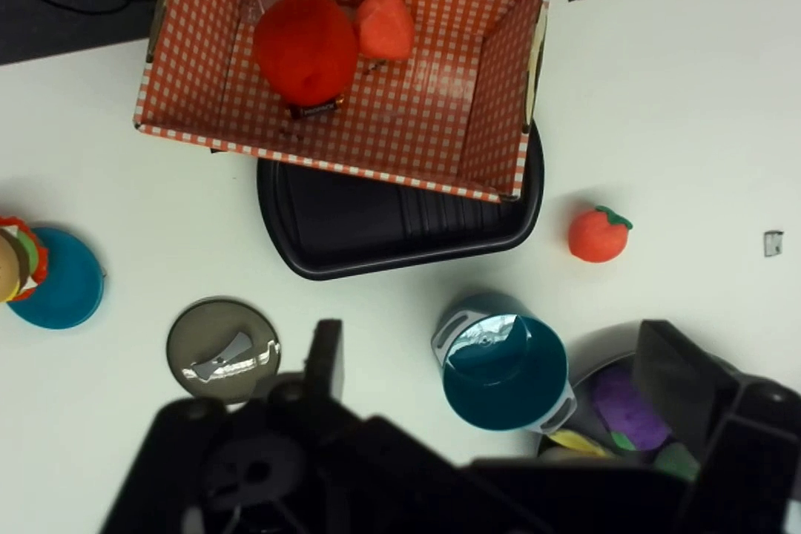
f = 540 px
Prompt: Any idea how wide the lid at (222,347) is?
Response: About 11.3 centimetres

